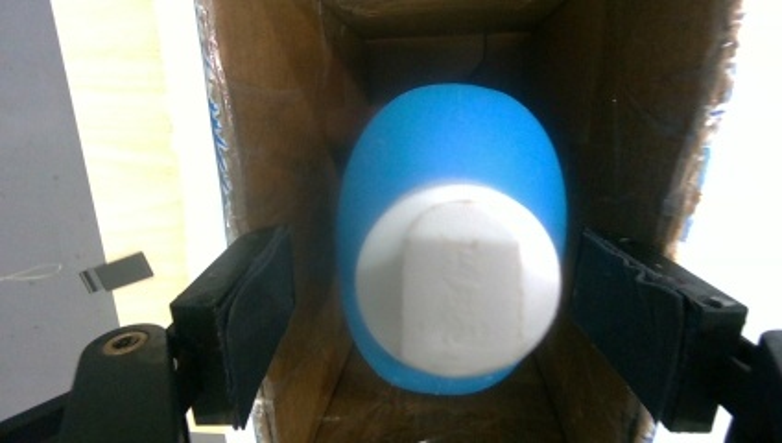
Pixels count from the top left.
Weighing the box against the white cap for camera distance, the nearer is the white cap.
To grasp the white cap, the gripper must open about 3 cm.
The straight-line distance between the white cap at x=458, y=272 and the box at x=611, y=65 is 10 cm.
